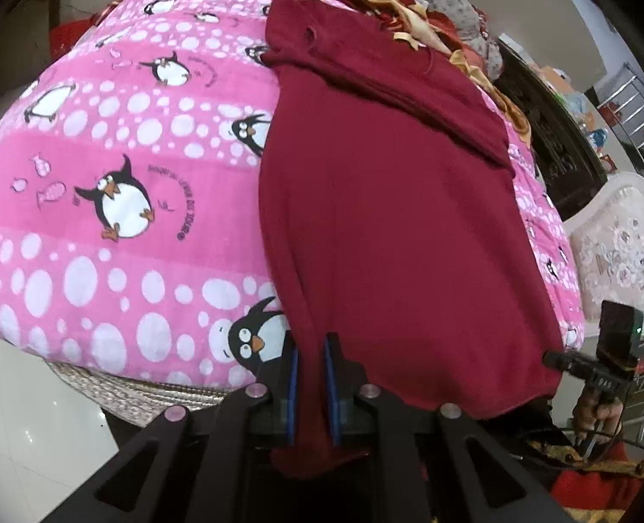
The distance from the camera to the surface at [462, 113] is 29.7 centimetres.
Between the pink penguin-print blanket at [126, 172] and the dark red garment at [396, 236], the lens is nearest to the pink penguin-print blanket.
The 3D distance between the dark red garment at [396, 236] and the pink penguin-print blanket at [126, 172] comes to 18.7 centimetres.
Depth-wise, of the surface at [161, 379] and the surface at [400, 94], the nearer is the surface at [161, 379].
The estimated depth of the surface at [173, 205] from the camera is 12.9 centimetres.
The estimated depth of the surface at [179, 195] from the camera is 13.2 centimetres.
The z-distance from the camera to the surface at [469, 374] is 16.3 centimetres.
